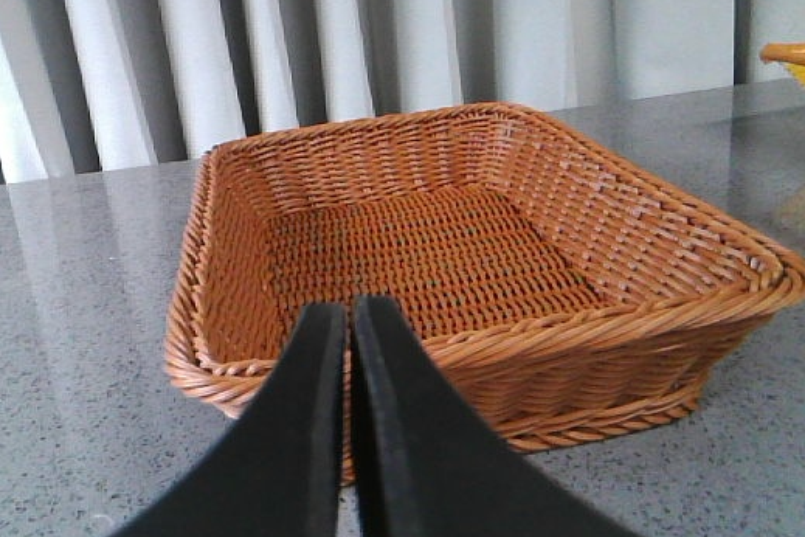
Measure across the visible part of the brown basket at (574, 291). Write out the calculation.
Real size ≈ 25.8 cm
Edge pixels: (184, 236), (776, 308)
Size in the image = √((776 - 184)² + (308 - 236)²) = 596 px
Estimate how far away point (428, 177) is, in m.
0.567
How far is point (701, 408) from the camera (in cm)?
31.4
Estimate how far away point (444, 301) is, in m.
0.402
